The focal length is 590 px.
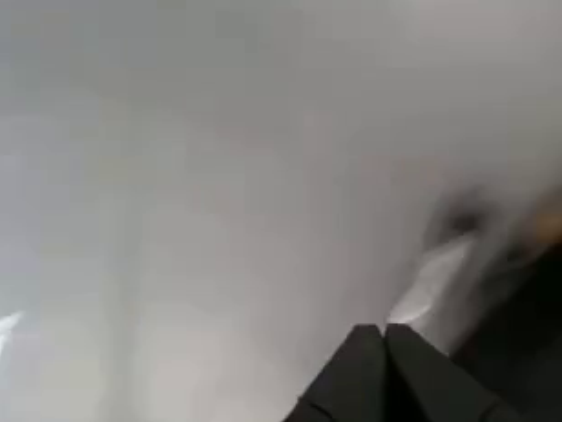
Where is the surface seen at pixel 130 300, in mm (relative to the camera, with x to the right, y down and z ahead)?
(-40, 24, 163)

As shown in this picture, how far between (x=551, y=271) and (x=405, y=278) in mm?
42

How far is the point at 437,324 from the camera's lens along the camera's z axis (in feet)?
0.62

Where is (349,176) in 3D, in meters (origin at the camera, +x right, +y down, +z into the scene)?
(0.018, -0.009, 0.155)

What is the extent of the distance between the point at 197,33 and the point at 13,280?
7.7 centimetres

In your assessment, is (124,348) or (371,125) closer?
(371,125)

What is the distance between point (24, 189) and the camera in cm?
14.3

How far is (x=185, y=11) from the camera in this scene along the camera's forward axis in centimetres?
12.9

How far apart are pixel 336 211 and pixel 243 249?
0.03 metres

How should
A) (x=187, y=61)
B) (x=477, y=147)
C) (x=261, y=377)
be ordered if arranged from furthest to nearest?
(x=261, y=377)
(x=477, y=147)
(x=187, y=61)

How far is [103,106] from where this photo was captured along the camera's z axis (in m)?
0.14

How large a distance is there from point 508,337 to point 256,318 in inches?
2.95

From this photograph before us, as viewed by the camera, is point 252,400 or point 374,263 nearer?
point 374,263

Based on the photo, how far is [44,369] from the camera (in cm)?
17.0

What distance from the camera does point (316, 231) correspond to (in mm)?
162

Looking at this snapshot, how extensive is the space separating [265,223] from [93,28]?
0.200 ft

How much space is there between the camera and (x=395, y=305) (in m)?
0.18

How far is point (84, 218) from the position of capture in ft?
0.49

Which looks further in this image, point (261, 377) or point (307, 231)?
point (261, 377)

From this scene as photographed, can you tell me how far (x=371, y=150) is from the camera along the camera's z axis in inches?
6.02

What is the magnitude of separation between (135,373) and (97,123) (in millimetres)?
78

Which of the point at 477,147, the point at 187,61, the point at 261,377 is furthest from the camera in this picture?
the point at 261,377

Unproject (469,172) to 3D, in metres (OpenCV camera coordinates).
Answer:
(0.052, -0.010, 0.161)
